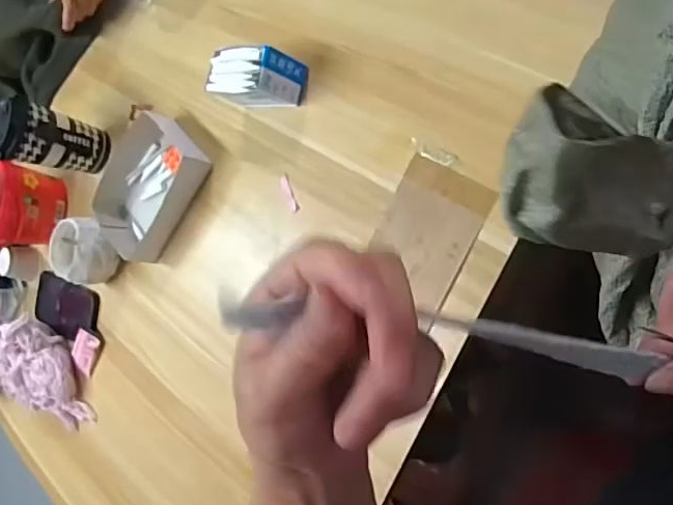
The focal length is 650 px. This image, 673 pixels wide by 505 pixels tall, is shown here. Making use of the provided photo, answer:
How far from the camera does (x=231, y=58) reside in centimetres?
69.9

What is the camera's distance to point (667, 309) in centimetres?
24.5

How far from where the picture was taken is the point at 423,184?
64.0 cm

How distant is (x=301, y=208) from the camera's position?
71.3cm

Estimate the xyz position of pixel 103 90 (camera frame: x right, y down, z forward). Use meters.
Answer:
(-0.380, -0.254, 0.954)

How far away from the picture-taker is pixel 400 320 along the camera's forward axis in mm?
198

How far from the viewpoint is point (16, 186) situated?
0.873 metres

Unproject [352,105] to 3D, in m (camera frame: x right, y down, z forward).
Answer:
(0.013, -0.159, 0.693)

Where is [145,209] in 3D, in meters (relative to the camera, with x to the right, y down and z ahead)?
(-0.263, -0.060, 0.850)

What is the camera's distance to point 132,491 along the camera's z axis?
33.02 inches

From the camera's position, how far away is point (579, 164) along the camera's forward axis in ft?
0.861

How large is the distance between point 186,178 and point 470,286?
41.1 cm

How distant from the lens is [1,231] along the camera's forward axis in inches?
35.00
